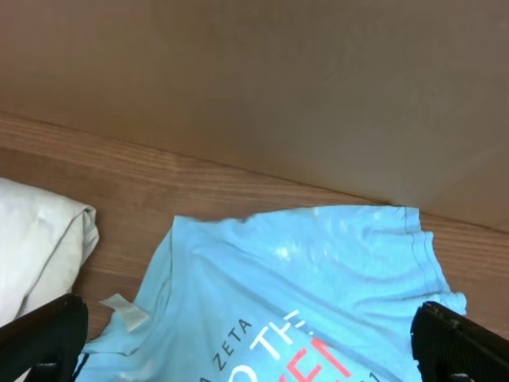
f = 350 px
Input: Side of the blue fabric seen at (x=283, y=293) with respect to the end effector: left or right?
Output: right
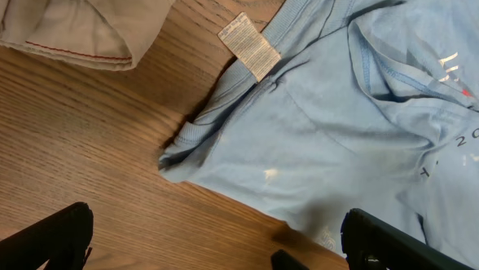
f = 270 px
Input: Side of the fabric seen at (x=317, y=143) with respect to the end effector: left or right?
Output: right
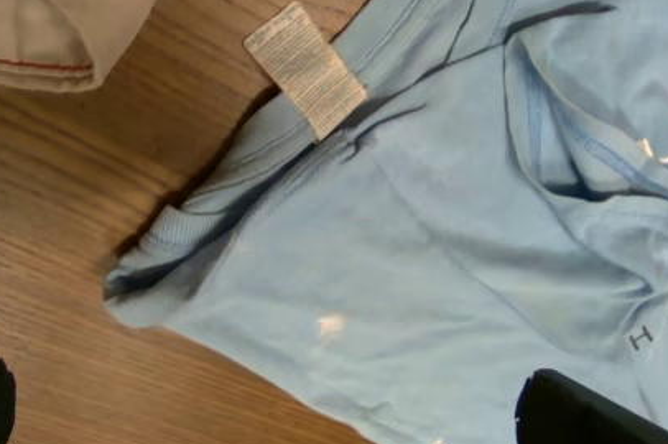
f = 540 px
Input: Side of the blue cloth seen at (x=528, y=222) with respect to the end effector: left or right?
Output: right
